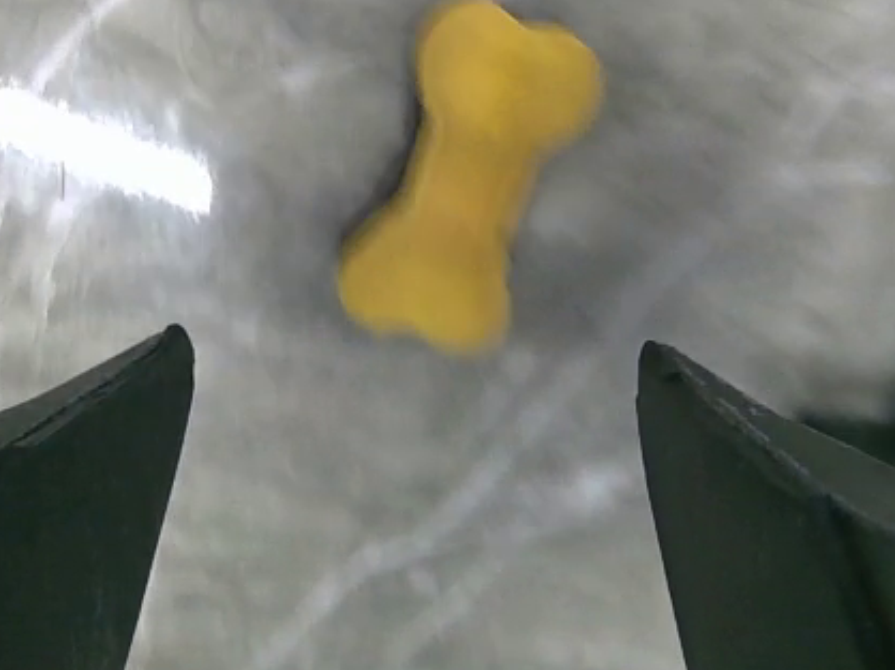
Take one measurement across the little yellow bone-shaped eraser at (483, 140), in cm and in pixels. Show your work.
Physical span: about 7.0 cm
Edges: (413, 334), (526, 22)
Span in the image = sqrt((526 - 413)^2 + (334 - 22)^2) = 332 px
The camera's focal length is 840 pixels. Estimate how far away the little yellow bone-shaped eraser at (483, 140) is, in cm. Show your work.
Distance from the camera = focal length * physical span / span in the image = 840 * 7.0 / 332 = 17.7 cm
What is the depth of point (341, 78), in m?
0.18
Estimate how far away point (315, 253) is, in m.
0.20
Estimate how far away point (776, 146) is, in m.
0.20
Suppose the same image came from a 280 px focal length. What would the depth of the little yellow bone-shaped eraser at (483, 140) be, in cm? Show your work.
Distance from the camera = focal length * physical span / span in the image = 280 * 7.0 / 332 = 5.9 cm
